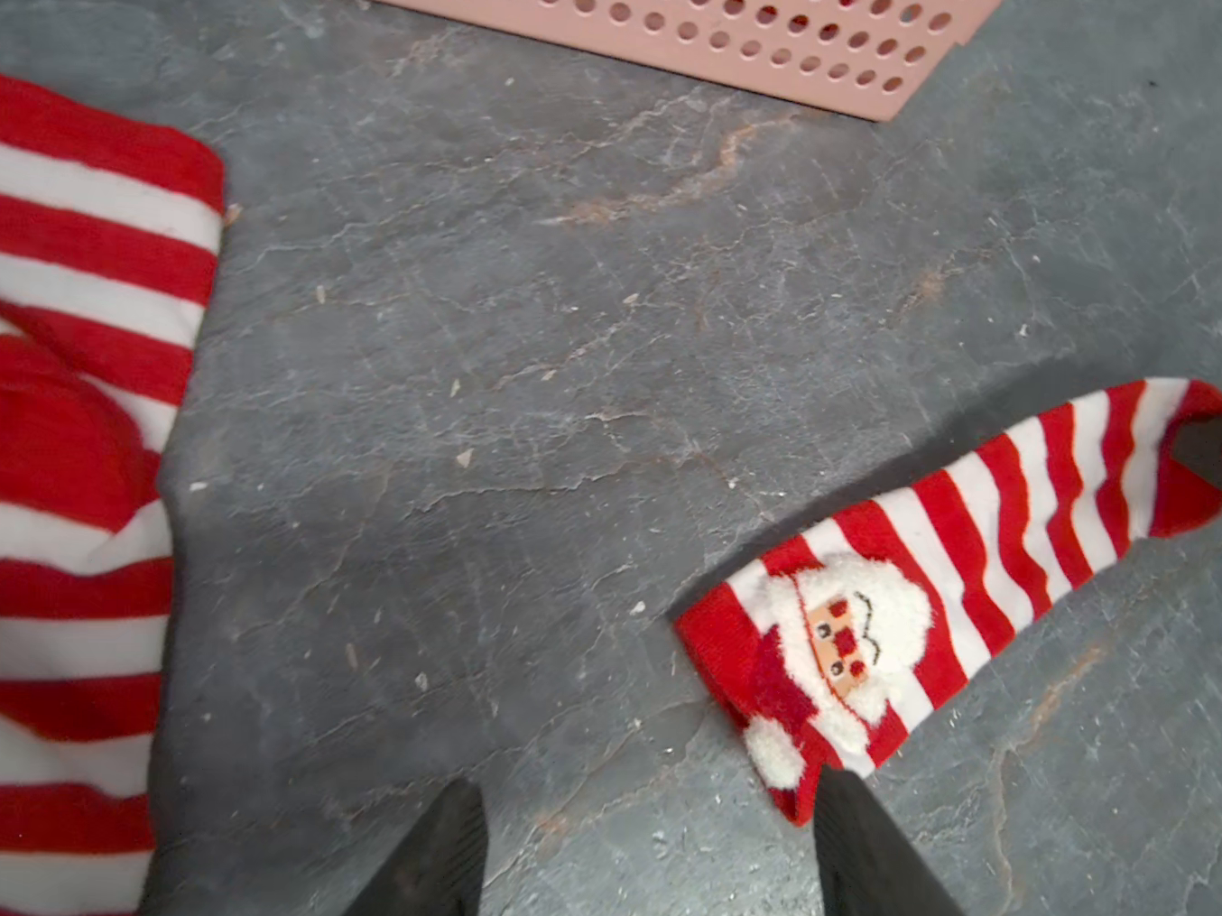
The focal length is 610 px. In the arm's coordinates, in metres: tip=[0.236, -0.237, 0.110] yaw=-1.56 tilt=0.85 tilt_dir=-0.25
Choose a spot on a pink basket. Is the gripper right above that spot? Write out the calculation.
Pink basket: at (831, 30)
Where the gripper would land: (552, 765)
Offset right in the picture: about 0.101 m
Offset up in the picture: about 0.274 m
Picture right, in the arm's axes = (cos(yaw), sin(yaw)) = (cos(-1.56), sin(-1.56)) = (0.011, -1.000)
Picture up, in the arm's axes = (-sin(yaw), cos(yaw)) = (1.000, 0.011)
Move = offset right * picture right + offset up * picture up = 0.101 * (0.011, -1.000) + 0.274 * (1.000, 0.011) = (0.275, -0.098) m
Target = tip + move = (0.236, -0.237) + (0.275, -0.098) = (0.511, -0.335) m
Distance to move = sqrt(0.275^2 + (-0.098)^2) = 0.292 m
Lined up (within 0.02 m)? 0.292 >= 0.02, so no
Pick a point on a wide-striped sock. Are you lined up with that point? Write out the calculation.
Wide-striped sock: at (844, 635)
Where the gripper would land: (552, 765)
Offset right in the picture: about 0.094 m
Offset up in the picture: about 0.036 m
Picture right, in the arm's axes = (cos(yaw), sin(yaw)) = (cos(-1.56), sin(-1.56)) = (0.011, -1.000)
Picture up, in the arm's axes = (-sin(yaw), cos(yaw)) = (1.000, 0.011)
Move = offset right * picture right + offset up * picture up = 0.094 * (0.011, -1.000) + 0.036 * (1.000, 0.011) = (0.037, -0.094) m
Target = tip + move = (0.236, -0.237) + (0.037, -0.094) = (0.273, -0.331) m
Distance to move = sqrt(0.037^2 + (-0.094)^2) = 0.101 m
Lined up (within 0.02 m)? 0.101 >= 0.02, so no
